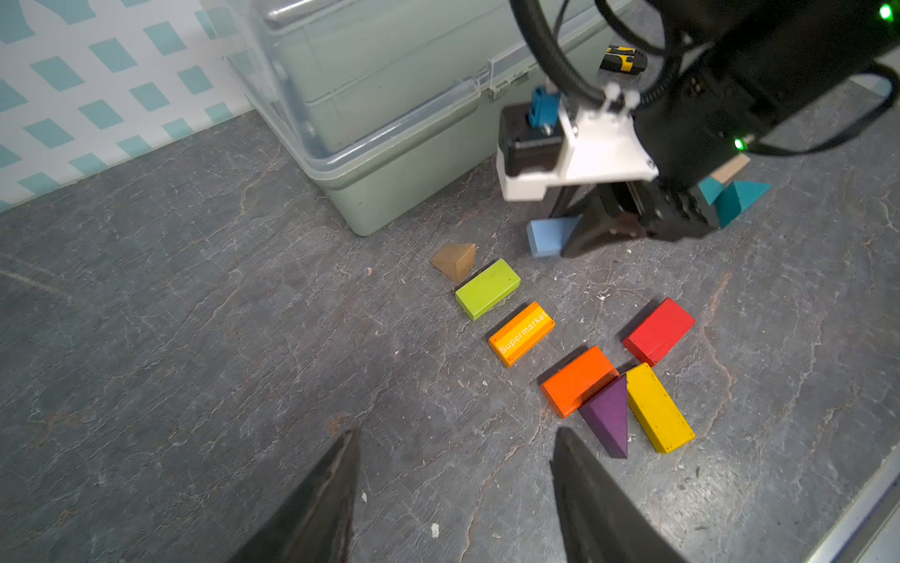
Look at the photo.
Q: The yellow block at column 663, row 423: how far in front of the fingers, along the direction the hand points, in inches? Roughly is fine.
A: Around 4 in forward.
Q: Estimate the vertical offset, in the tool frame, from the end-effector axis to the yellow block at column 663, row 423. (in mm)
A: Move the gripper 124 mm down.
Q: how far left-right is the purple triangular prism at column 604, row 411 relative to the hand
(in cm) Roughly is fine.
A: Estimate: 12 cm right.
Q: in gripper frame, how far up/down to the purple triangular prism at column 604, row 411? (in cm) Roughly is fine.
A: It's 11 cm down in the gripper's frame.
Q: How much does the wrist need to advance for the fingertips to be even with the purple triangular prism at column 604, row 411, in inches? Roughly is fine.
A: 4 in from the fingertips.
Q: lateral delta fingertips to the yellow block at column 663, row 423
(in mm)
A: Looks like 166 mm right.
